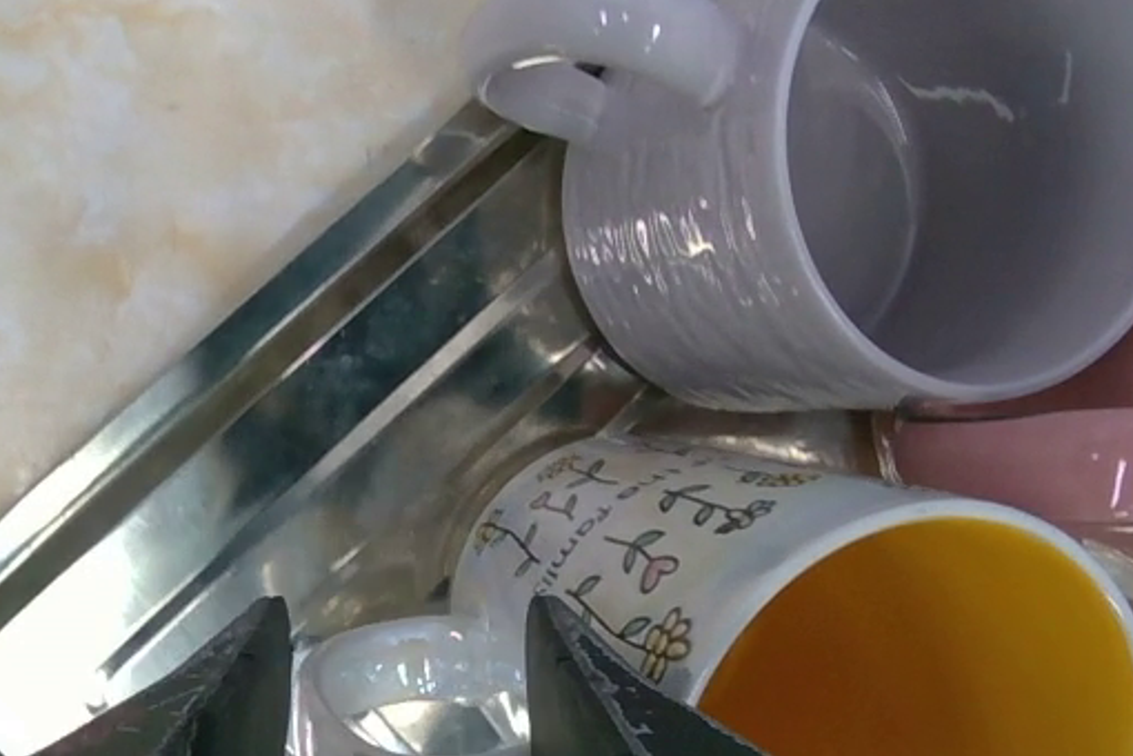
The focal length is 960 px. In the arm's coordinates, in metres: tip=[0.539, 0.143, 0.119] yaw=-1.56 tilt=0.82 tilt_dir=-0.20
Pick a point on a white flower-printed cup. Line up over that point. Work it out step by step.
White flower-printed cup: at (880, 621)
Spot straight below the gripper: (335, 533)
Offset right in the image ≈ 0.090 m
Offset up in the image ≈ -0.008 m
Image right, in the arm's axes = (cos(yaw), sin(yaw)) = (cos(-1.56), sin(-1.56)) = (0.011, -1.000)
Image up, in the arm's axes = (-sin(yaw), cos(yaw)) = (1.000, 0.011)
Move = offset right × image right + offset up × image up = 0.090 × (0.011, -1.000) + (-0.008) × (1.000, 0.011) = (-0.007, -0.090) m
New position = tip + move = (0.539, 0.143) + (-0.007, -0.090) = (0.532, 0.053) m
Distance to move = √((-0.007)² + (-0.090)²) = 0.090 m
Lined up before the move (within 0.02 m)? 0.090 ≥ 0.02, so no
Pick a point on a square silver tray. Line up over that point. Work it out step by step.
Square silver tray: at (292, 476)
Spot straight below the gripper: (335, 533)
Offset right in the image ≈ -0.010 m
Offset up in the image ≈ 0.014 m
Image right, in the arm's axes = (cos(yaw), sin(yaw)) = (cos(-1.56), sin(-1.56)) = (0.011, -1.000)
Image up, in the arm's axes = (-sin(yaw), cos(yaw)) = (1.000, 0.011)
Move = offset right × image right + offset up × image up = -0.010 × (0.011, -1.000) + 0.014 × (1.000, 0.011) = (0.014, 0.010) m
New position = tip + move = (0.539, 0.143) + (0.014, 0.010) = (0.553, 0.153) m
Distance to move = √(0.014² + 0.010²) = 0.017 m
Lined up before the move (within 0.02 m)? 0.017 < 0.02, so yes
